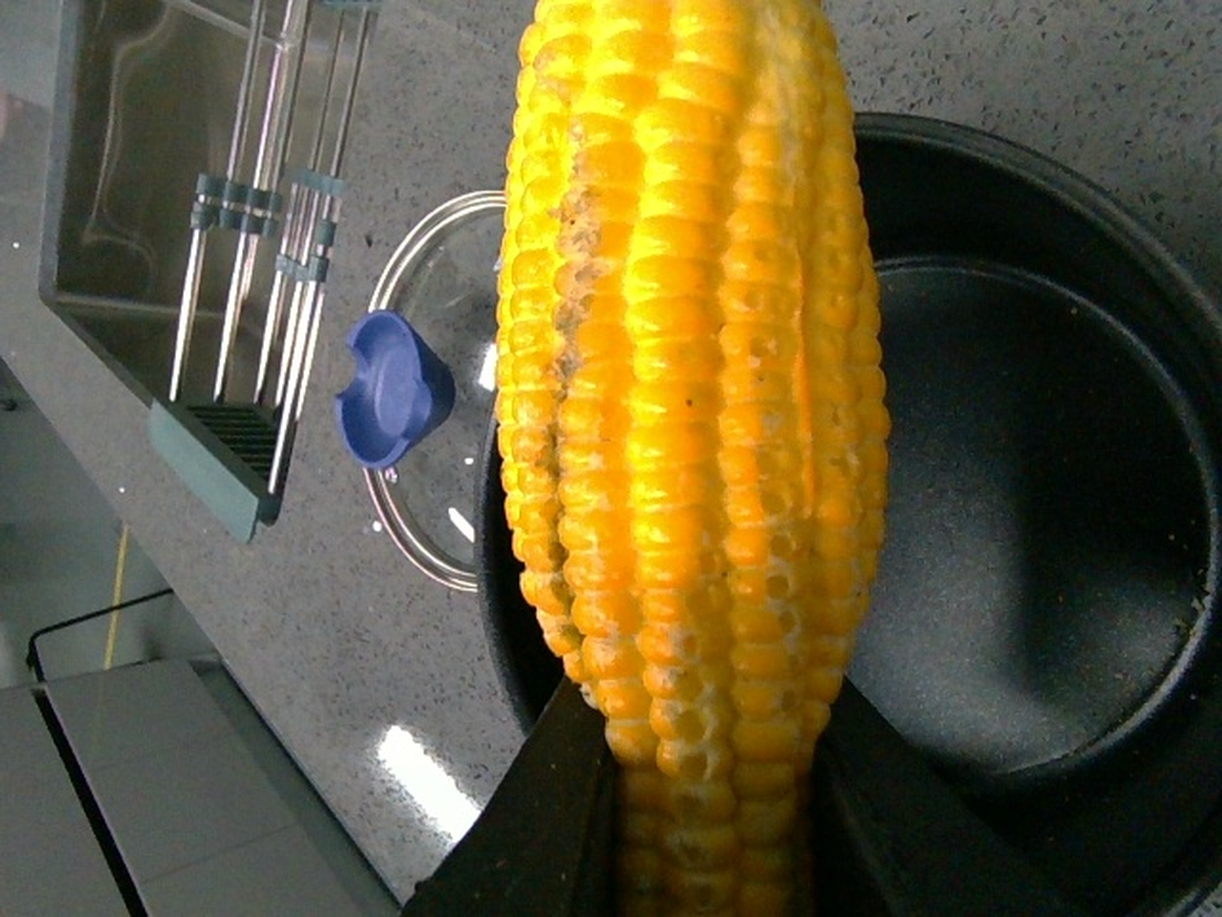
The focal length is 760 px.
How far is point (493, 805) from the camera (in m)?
0.068
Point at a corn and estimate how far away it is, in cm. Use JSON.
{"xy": [694, 415], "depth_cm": 7.1}
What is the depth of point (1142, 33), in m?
0.175
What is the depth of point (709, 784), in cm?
7.1
